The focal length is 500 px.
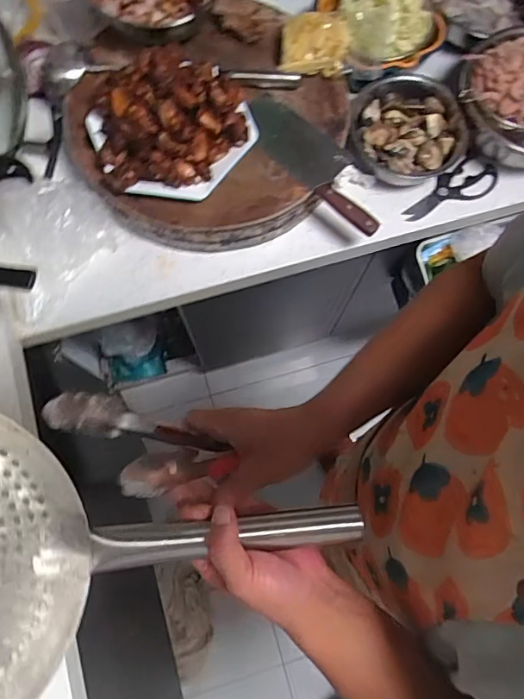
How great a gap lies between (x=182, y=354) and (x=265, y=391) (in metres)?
0.33

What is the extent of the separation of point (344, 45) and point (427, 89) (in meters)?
0.16

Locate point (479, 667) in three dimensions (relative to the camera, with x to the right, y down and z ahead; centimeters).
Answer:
(12.6, 18.4, 29.0)

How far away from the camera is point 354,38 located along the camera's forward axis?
834 mm

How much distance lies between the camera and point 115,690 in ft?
4.39

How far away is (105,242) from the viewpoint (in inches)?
32.92

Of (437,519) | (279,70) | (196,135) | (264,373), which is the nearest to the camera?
(437,519)

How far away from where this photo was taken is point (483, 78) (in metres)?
0.80

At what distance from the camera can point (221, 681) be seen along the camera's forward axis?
1.41m

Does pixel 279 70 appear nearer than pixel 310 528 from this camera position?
No

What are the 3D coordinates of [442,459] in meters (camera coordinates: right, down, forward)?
(0.140, 0.085, 0.387)

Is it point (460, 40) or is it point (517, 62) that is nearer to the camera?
point (517, 62)

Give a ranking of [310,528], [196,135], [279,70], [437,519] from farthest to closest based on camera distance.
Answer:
[279,70] > [196,135] > [310,528] > [437,519]

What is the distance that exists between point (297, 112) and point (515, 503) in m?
0.73

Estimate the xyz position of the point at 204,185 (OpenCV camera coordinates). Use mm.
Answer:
(-88, -250, 765)

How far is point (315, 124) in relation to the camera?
0.82m

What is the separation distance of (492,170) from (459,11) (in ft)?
1.03

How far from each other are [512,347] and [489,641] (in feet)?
0.60

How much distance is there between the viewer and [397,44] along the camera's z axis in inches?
33.19

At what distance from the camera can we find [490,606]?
0.29 metres

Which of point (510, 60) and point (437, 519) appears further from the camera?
point (510, 60)

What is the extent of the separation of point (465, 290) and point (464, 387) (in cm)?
14.4

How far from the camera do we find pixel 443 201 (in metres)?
0.87
